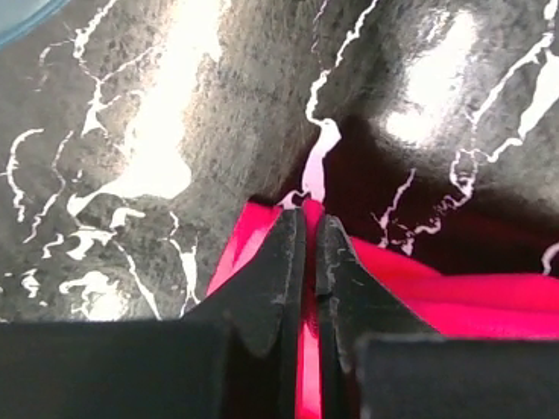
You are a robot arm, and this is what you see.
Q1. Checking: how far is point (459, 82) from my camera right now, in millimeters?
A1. 180 mm.

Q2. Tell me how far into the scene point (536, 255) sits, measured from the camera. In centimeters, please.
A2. 20.7 cm.

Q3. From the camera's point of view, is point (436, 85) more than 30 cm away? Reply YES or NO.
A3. NO.

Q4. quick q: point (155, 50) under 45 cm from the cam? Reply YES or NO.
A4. YES.

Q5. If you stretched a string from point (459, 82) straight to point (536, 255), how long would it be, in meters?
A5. 0.072 m.

